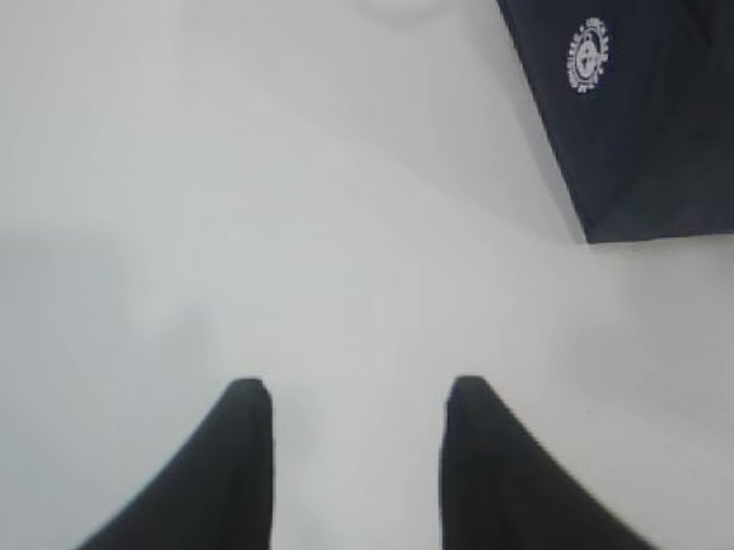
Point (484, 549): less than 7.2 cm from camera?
No.
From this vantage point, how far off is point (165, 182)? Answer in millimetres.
450 mm.
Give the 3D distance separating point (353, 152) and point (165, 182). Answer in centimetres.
10.2 cm.
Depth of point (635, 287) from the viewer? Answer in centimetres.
40.6 cm.
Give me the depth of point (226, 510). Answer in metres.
0.086 m.
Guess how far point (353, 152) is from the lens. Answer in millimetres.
458 mm.
